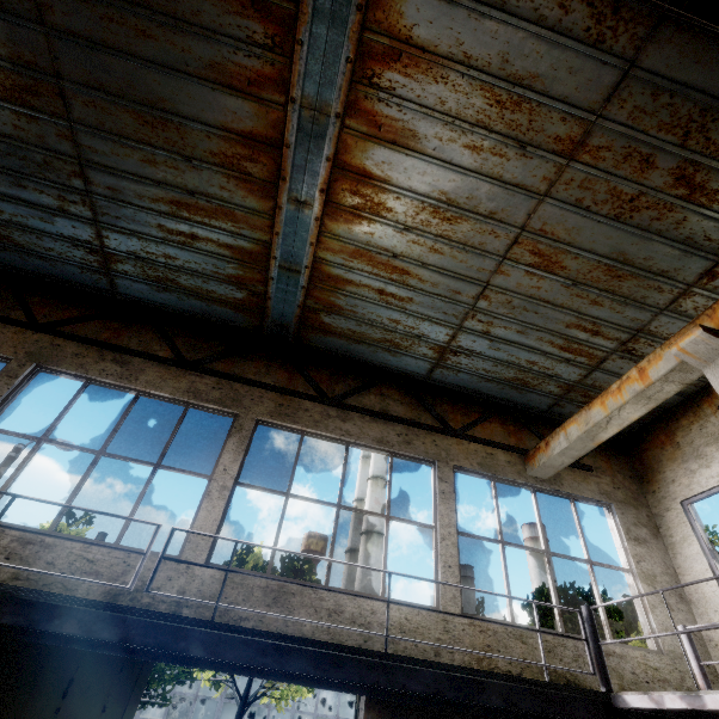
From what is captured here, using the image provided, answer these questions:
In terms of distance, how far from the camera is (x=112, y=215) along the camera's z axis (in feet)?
22.5

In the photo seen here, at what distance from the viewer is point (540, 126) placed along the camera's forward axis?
5131 millimetres

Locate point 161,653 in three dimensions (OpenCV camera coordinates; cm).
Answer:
(-239, 355, 466)

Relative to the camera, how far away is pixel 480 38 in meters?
4.57

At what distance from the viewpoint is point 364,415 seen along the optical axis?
8.15 m

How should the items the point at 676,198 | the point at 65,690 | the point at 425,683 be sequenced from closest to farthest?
1. the point at 425,683
2. the point at 65,690
3. the point at 676,198

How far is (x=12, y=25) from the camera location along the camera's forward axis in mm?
4951

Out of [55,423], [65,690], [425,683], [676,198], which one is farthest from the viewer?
[55,423]

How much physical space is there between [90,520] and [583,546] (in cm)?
2236

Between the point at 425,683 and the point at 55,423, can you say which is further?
the point at 55,423

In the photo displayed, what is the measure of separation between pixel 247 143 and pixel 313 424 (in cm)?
502

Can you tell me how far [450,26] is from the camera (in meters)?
4.53

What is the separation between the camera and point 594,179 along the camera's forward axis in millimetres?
5522

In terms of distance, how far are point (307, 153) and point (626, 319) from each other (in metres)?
6.43

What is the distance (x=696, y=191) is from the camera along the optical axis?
215 inches

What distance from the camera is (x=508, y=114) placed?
508 cm

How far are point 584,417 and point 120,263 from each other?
31.1ft

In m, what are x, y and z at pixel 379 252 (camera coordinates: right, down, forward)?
(0.35, -1.93, 6.86)

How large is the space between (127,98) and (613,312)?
8726 mm

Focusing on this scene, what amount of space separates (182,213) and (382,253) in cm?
362

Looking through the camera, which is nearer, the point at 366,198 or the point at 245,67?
the point at 245,67

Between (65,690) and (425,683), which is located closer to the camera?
(425,683)

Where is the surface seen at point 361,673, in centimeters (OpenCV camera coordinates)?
(1, 278, 343)
